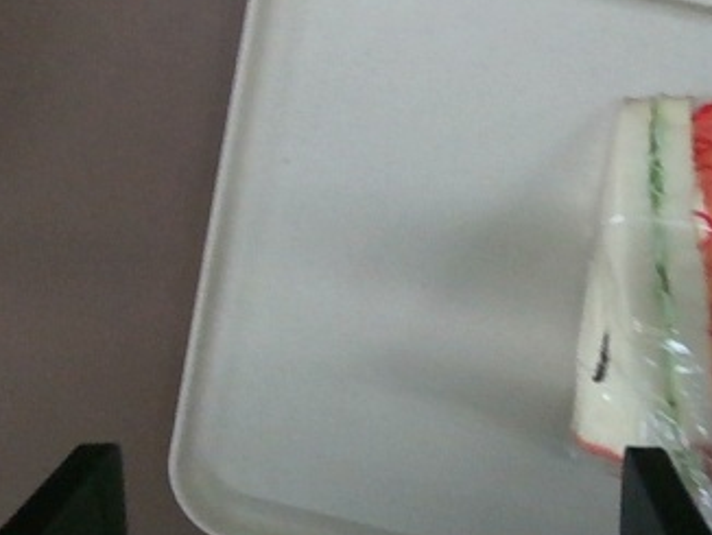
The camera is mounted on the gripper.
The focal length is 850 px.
Point to the tray.

x=394, y=284

How far does the camera sit from the point at x=354, y=260 in centimetres? Round it. Spell it out.

thirty-five centimetres

